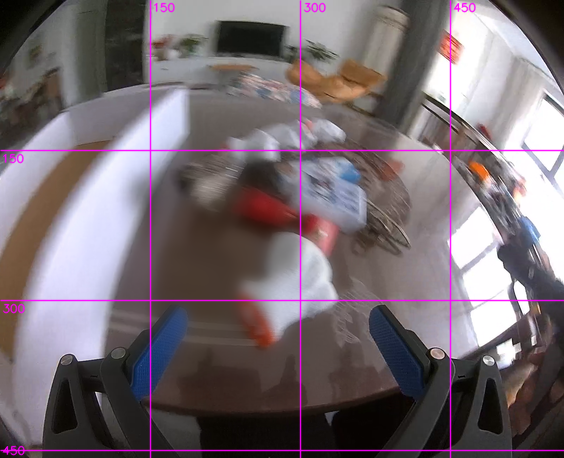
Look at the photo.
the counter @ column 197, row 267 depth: 21.6 cm
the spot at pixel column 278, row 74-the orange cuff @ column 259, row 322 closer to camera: the orange cuff @ column 259, row 322
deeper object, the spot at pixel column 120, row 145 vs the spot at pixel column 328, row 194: the spot at pixel column 328, row 194
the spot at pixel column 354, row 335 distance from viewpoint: 20.0 cm
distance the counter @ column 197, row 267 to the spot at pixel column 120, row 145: 15.5 cm
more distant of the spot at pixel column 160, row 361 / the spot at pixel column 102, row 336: the spot at pixel column 102, row 336
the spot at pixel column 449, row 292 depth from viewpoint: 25.5 cm
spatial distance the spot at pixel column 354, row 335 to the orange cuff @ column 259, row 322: 10.8 cm
